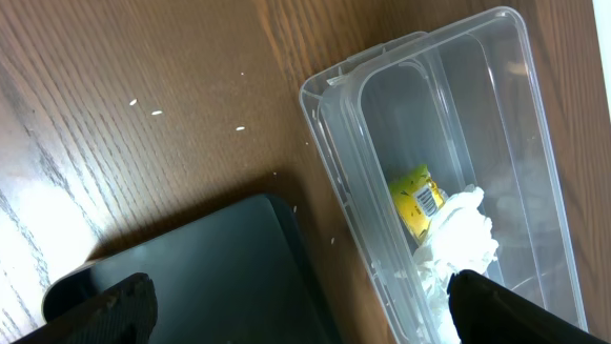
- What's the range from the camera to the spot at 160,148 (inches)?
- 10.8 in.
- Can you estimate how far the spot at 214,271 is from the spot at 528,262 (inches)?
- 11.8 in.
- What is the direct line distance between the spot at 344,3 and the spot at 329,127 (inches)?
- 4.3 in.
